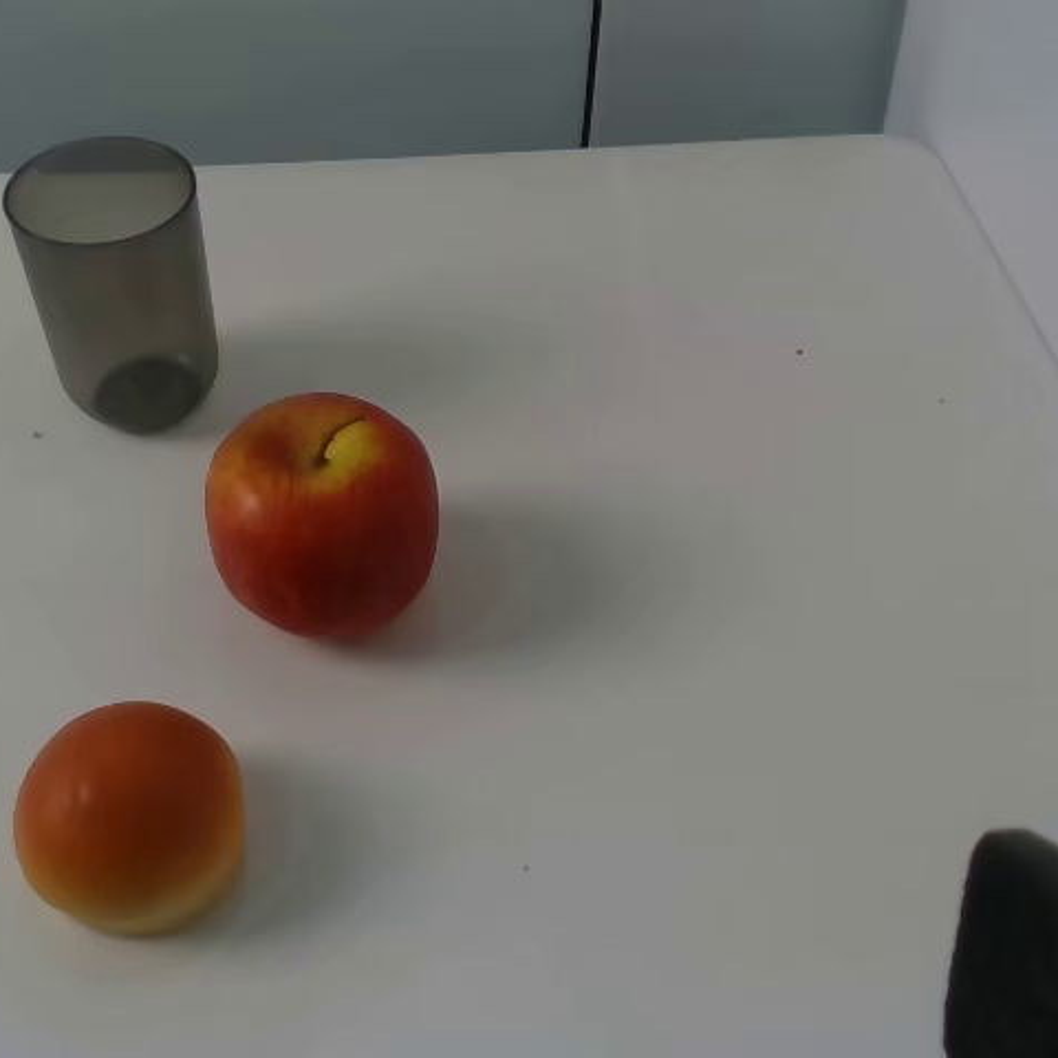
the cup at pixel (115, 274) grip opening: 63 mm
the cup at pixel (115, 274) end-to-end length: 111 mm
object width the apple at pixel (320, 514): 75 mm
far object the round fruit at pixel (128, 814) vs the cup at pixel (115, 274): the cup
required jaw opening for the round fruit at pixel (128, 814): 65 mm
